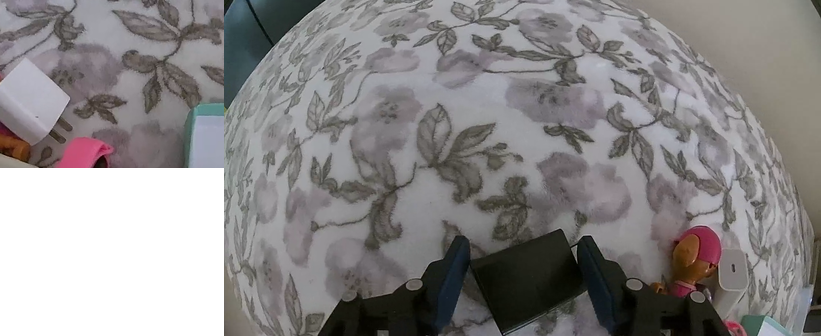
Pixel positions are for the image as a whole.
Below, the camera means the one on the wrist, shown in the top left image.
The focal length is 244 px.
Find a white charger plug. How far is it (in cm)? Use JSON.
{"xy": [30, 104], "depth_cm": 14.0}
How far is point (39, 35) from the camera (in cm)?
20.8
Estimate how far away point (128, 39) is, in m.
0.18
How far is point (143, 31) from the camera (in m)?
0.18
